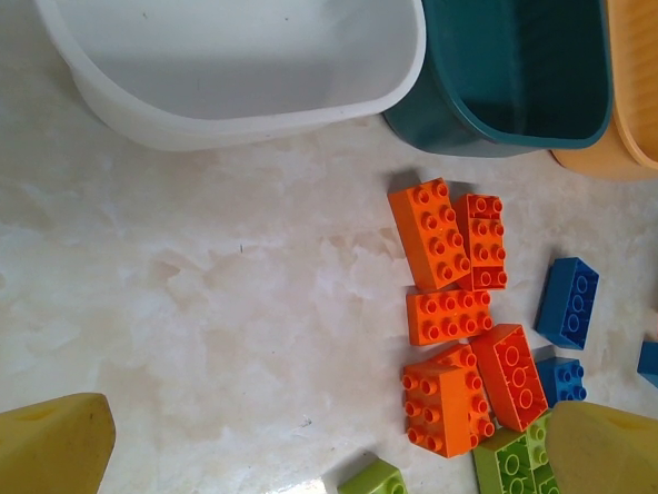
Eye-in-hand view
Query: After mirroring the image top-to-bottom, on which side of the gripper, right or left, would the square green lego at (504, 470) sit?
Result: right
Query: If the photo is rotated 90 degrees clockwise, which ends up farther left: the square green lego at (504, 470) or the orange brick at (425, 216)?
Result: the square green lego
